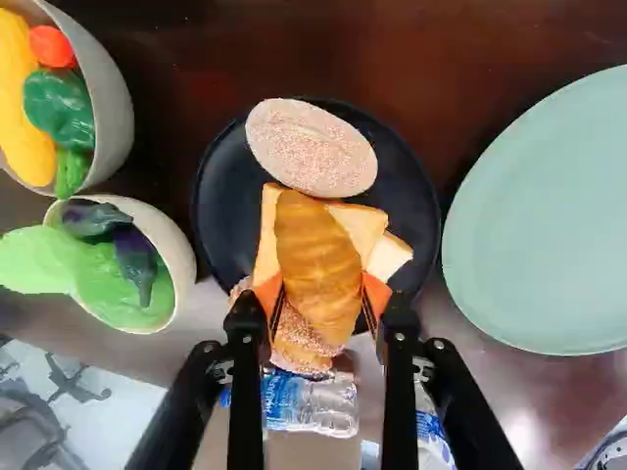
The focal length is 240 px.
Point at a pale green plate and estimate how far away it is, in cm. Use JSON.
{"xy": [534, 244], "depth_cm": 20.9}
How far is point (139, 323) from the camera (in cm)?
24.4
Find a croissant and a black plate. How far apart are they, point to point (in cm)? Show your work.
Croissant: pixel (316, 254), depth ~ 16.5 cm
Black plate: pixel (231, 178), depth ~ 23.9 cm
Offset across the image ~ 11.5 cm
Depth offset = 23.9 - 16.5 = 7.4 cm
Distance = sqrt(offset across the image**2 + depth offset**2) = sqrt(11.5**2 + 7.4**2) = 13.7 cm
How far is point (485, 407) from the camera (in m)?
0.092
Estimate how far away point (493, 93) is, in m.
0.179
